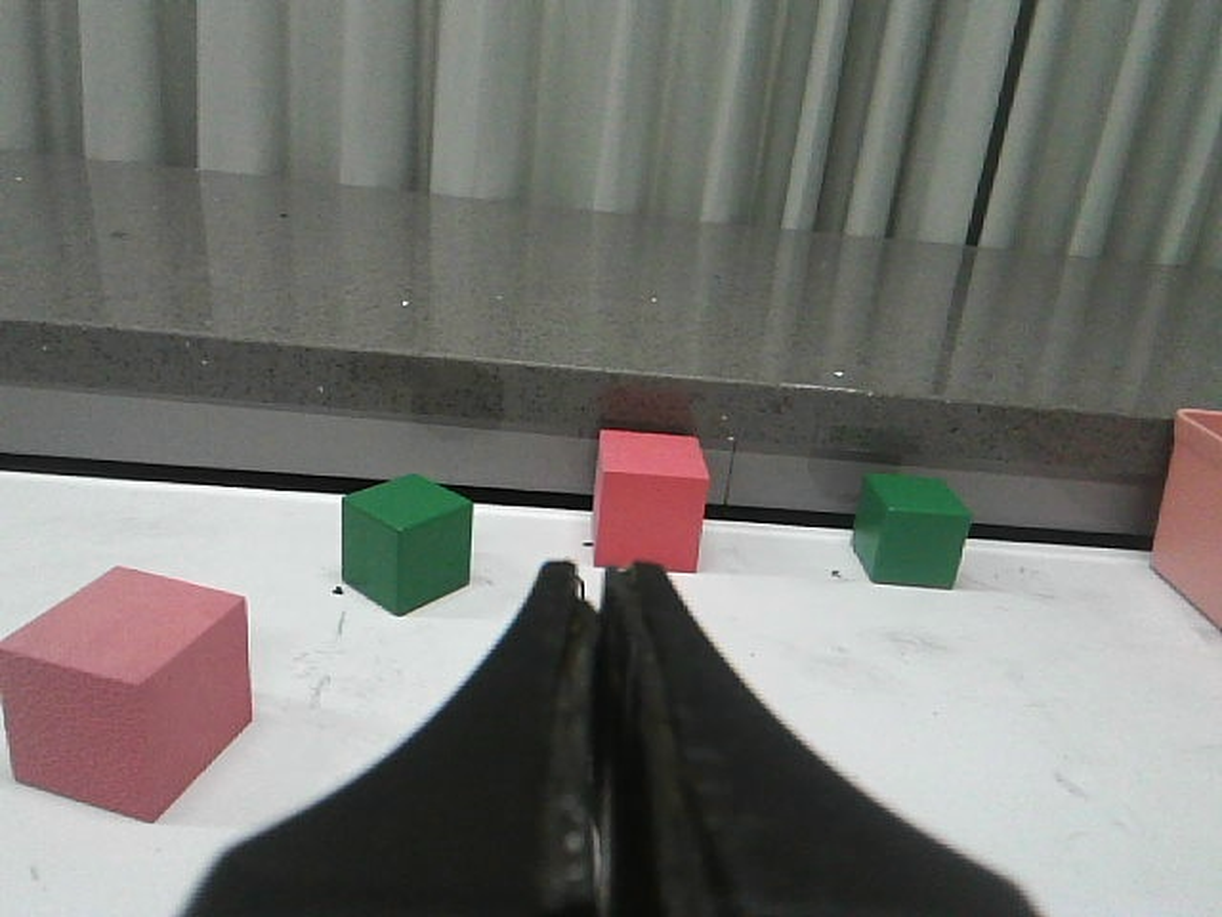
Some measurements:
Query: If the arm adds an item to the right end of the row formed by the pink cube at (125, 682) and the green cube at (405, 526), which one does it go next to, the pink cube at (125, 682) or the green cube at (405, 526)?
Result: the green cube
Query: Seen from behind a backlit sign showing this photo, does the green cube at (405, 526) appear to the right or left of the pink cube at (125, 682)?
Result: left
